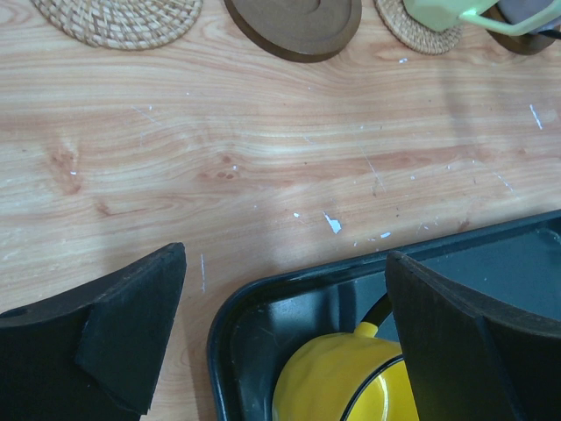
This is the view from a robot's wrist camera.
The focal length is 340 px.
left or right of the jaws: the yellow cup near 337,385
From the hand's current position, the yellow cup near 337,385 is to the right.

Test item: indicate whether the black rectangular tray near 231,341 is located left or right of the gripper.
In this image, the black rectangular tray near 231,341 sits on the gripper's left.

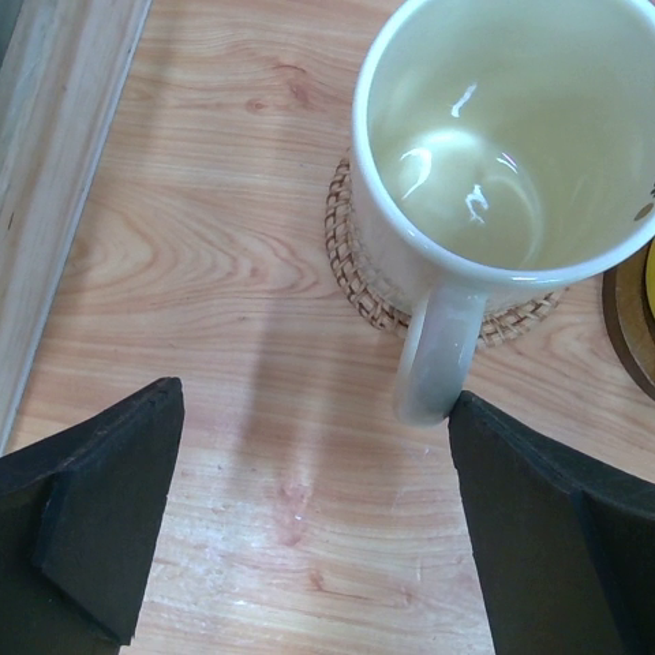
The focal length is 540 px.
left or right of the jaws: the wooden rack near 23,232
From the hand's current position, the wooden rack near 23,232 is to the left.

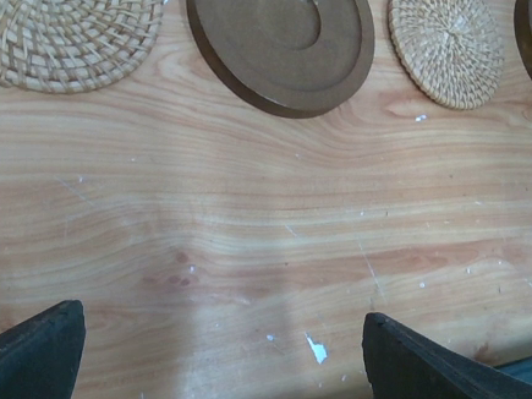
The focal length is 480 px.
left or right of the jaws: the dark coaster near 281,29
From the hand's current position, the dark coaster near 281,29 is to the right.

